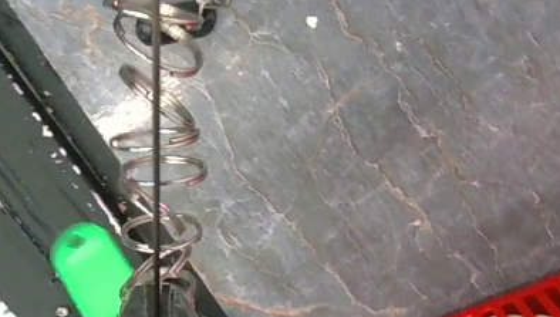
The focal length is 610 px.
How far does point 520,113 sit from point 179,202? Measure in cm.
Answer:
22.6
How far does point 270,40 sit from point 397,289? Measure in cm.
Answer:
20.4
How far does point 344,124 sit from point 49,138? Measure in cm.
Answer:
19.3
